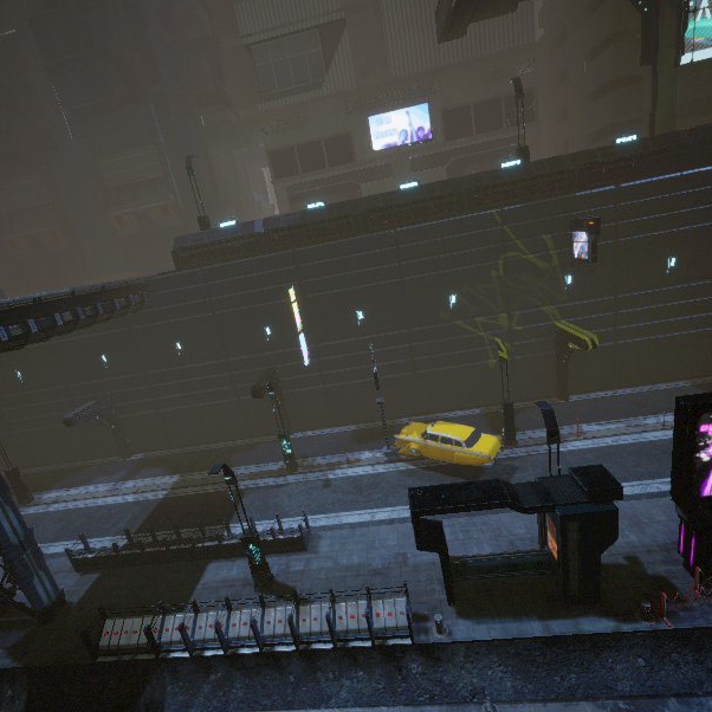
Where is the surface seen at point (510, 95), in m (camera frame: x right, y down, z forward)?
(13.12, -22.23, 32.34)

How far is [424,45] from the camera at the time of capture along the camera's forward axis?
31.6m

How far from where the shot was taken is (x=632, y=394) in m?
23.0

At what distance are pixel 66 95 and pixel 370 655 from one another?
1772 inches

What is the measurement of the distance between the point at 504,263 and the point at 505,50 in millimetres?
21569

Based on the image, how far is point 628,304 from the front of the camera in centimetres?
2233

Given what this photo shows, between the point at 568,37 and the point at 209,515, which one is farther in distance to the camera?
the point at 568,37

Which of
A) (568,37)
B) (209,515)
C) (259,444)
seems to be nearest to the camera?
(209,515)

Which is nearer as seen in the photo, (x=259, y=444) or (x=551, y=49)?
(x=259, y=444)

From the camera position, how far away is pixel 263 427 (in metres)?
26.4

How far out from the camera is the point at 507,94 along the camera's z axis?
32245mm

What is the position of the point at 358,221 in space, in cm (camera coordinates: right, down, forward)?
(15, -791, 2221)

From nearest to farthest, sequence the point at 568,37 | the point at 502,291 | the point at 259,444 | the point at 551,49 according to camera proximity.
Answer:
the point at 502,291, the point at 259,444, the point at 568,37, the point at 551,49

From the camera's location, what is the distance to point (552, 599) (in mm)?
12094

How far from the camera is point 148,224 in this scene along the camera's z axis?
36050mm

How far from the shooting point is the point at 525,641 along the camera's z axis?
11181 millimetres

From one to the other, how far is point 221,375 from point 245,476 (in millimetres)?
6978

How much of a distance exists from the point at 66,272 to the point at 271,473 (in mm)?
34433

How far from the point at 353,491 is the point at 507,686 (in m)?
9.57

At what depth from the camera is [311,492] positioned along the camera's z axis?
19.4 meters

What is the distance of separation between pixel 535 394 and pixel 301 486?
51.5ft

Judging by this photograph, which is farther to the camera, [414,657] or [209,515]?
[209,515]

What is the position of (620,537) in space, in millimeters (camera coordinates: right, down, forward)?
(9422, 6477, 13799)
